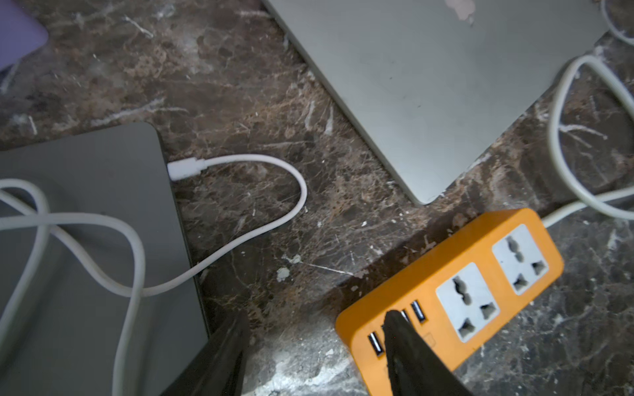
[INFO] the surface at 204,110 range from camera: 16.2 centimetres
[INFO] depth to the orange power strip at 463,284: 14.0 centimetres
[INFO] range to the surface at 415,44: 18.5 centimetres
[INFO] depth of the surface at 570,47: 21.8 centimetres
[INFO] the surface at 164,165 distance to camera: 13.9 centimetres
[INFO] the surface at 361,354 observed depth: 12.2 centimetres
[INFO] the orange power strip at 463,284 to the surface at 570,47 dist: 25.9 centimetres
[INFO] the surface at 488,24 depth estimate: 20.3 centimetres
